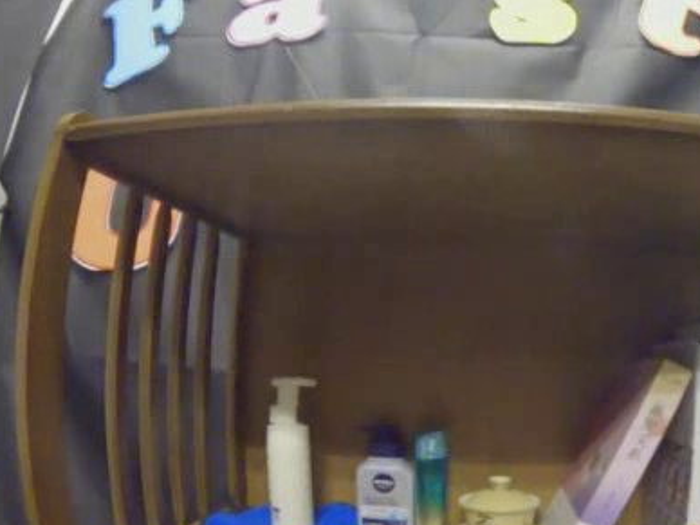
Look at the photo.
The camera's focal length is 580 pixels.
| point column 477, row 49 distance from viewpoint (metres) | 1.09 |
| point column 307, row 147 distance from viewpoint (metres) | 0.36 |
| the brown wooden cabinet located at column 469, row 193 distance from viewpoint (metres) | 0.43 |
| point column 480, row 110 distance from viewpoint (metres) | 0.29 |
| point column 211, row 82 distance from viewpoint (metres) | 1.14 |
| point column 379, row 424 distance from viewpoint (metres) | 0.59 |
